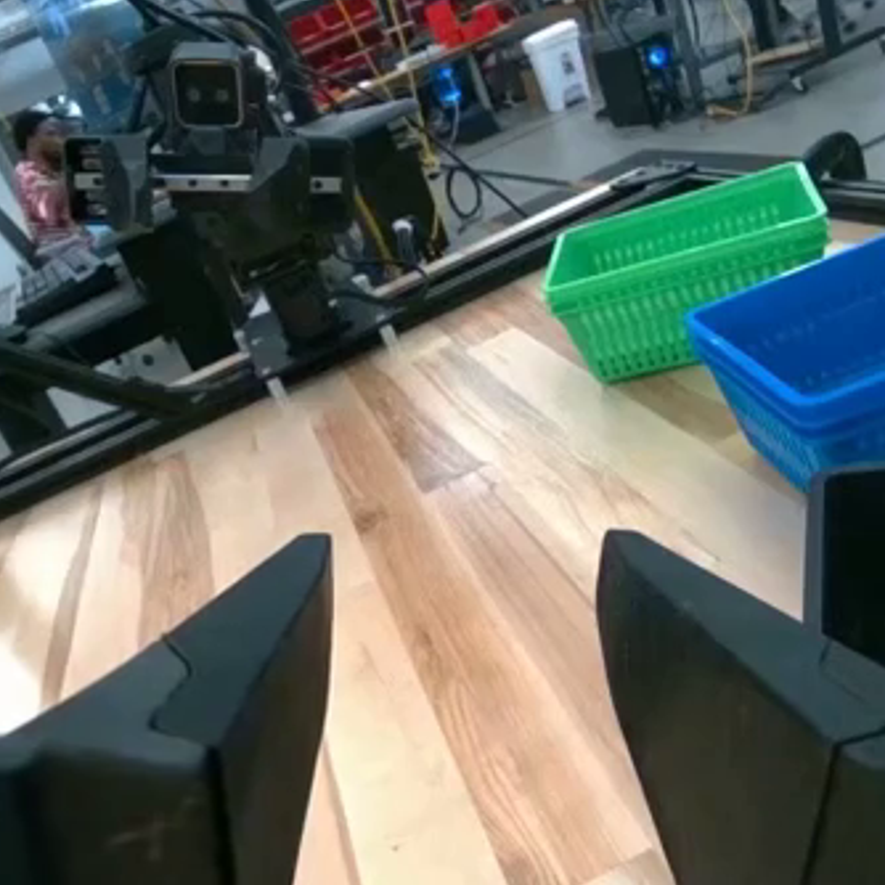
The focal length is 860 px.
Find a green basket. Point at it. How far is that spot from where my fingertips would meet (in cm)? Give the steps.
Where the fingertips would meet: pixel (471, 570), depth ≈ 10.9 cm
Green basket: pixel (621, 274), depth ≈ 50.0 cm
Ahead = object depth − fingertip depth = 50.0 − 10.9 = 39.1 cm
Right of the fingertips ≈ 12.6 cm
Down from the fingertips ≈ -10.6 cm
Straight-line distance = √(ahead² + right² + down²) = √(39.1² + 12.6² + (-10.6)²) = 42.4 cm
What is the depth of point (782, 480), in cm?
39.3
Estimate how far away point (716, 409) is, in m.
0.469
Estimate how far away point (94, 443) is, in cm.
79.3
